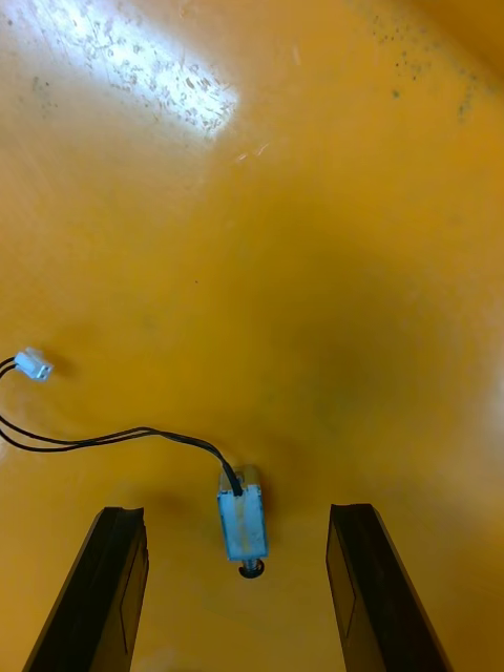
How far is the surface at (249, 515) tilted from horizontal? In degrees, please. 5
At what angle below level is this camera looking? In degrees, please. 74
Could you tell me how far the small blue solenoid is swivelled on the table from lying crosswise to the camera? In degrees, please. 83
